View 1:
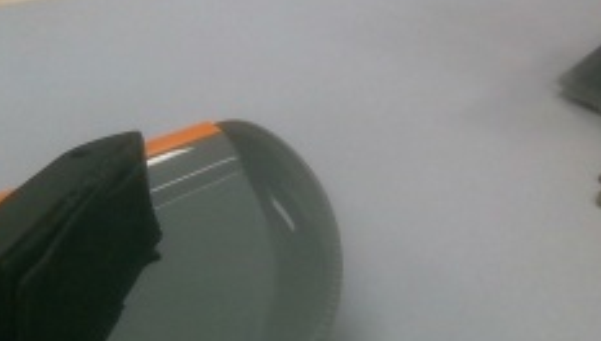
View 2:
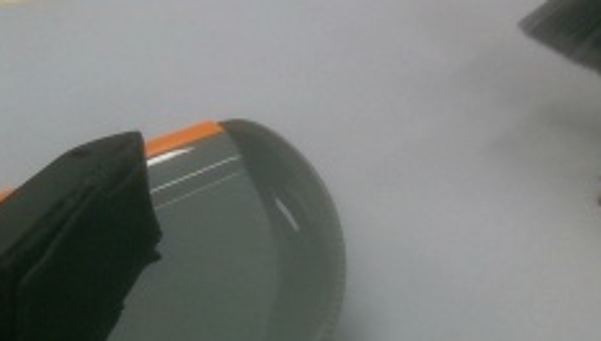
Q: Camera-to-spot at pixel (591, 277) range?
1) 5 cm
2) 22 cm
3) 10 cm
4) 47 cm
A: 2)
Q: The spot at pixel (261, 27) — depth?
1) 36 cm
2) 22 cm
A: 1)
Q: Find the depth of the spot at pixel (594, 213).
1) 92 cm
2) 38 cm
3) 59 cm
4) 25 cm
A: 4)
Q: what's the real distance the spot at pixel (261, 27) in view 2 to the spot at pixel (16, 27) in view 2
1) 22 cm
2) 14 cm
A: 2)
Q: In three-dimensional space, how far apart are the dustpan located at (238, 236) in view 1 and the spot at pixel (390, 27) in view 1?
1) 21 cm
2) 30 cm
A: 1)
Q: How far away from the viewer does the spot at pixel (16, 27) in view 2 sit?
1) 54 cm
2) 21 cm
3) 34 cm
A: 3)
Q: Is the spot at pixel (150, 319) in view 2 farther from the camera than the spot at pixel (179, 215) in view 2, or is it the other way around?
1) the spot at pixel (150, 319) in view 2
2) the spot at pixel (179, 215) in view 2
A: 2)
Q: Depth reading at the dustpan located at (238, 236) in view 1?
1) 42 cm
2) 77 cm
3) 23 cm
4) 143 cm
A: 3)
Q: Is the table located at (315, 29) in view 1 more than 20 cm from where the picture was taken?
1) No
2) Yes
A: 2)
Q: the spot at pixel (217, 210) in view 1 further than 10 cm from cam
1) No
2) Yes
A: 2)
